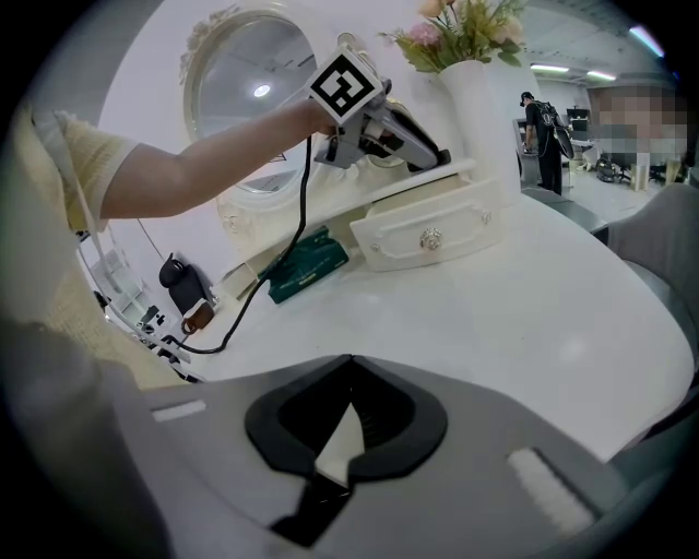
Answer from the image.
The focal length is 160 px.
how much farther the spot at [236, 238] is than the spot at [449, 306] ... 0.390 m
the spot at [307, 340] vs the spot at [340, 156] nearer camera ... the spot at [307, 340]
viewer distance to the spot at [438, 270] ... 0.171 m
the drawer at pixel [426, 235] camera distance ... 0.156 m
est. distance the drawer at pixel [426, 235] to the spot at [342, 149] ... 0.169 m
